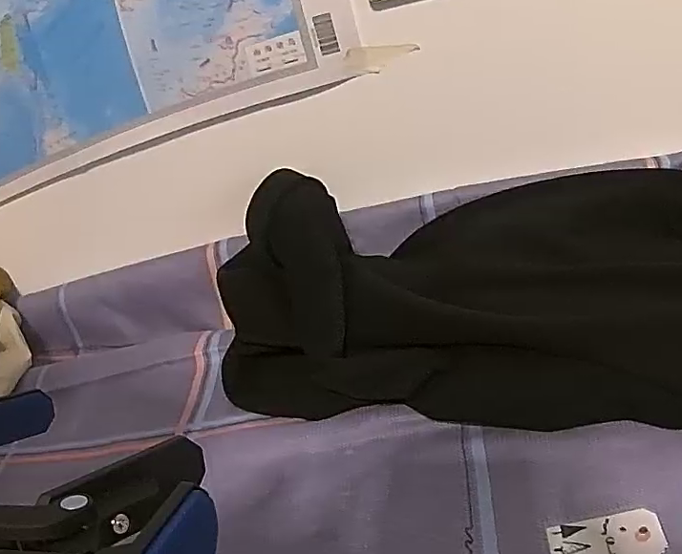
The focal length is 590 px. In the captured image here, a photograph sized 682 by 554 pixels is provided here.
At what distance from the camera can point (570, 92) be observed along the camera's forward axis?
364mm

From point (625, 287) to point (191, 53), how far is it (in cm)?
32.8

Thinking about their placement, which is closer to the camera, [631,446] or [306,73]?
[631,446]

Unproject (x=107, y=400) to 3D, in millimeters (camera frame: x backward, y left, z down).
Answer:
(-392, 170, 84)

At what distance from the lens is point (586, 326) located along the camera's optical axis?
24.8 cm

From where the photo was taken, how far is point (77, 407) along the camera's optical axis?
39.7cm

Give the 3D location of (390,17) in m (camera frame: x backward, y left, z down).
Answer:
(-0.364, -0.027, -0.173)

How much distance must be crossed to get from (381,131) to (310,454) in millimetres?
227

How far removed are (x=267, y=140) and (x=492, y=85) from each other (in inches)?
6.43

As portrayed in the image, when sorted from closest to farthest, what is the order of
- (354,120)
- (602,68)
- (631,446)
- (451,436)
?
(631,446) → (451,436) → (602,68) → (354,120)

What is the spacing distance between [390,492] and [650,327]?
140 millimetres

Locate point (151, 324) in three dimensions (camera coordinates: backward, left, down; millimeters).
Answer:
(-482, 163, 38)

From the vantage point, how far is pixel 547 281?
0.963 ft

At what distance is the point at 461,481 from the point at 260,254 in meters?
0.199

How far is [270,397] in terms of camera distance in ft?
1.072

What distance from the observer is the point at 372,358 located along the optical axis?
29.4cm

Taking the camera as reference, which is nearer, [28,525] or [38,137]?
[28,525]

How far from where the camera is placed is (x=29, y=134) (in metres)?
0.447

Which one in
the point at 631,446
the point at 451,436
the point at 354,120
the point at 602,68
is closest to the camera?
the point at 631,446

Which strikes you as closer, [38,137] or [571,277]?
[571,277]

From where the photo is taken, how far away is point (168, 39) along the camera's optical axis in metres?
0.392

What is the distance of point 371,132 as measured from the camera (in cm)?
40.4

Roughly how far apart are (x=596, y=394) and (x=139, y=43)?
0.383 metres
